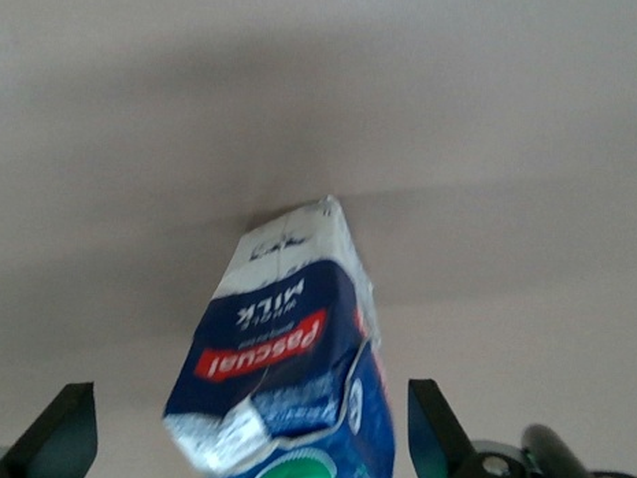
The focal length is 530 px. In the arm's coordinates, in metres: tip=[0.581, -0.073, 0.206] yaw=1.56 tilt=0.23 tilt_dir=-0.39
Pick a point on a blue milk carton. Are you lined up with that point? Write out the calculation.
Blue milk carton: at (278, 410)
Where the gripper would land: (294, 185)
Offset right in the image ≈ 0.007 m, ignoring height (the point only appears left of the landing spot because of the viewpoint)
Offset up in the image ≈ -0.016 m
Image right, in the arm's axes = (cos(yaw), sin(yaw)) = (cos(1.56), sin(1.56)) = (0.011, 1.000)
Image up, in the arm's axes = (-sin(yaw), cos(yaw)) = (-1.000, 0.011)
Move = offset right · image right + offset up · image up = 0.007 · (0.011, 1.000) + (-0.016) · (-1.000, 0.011) = (0.016, 0.007) m
Goal = tip + move = (0.581, -0.073) + (0.016, 0.007) = (0.597, -0.066) m
Length of the move = √(0.016² + 0.007²) = 0.017 m
Lined up (within 0.02 m)? 0.017 < 0.02, so yes
